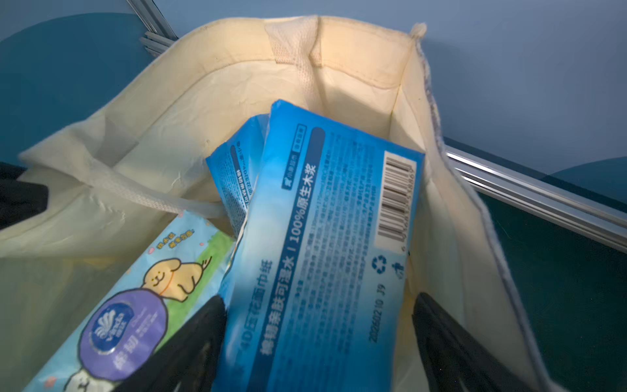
The lateral shift required before the jaws line up with the blue barcode pack @ (322, 237) is 0.4 centimeters to the right.
Relative to where the jaws point in the wrist view, the blue barcode pack @ (322, 237) is 2.7 centimeters up.
The picture puts the blue barcode pack @ (322, 237) at a depth of 9.7 centimeters.
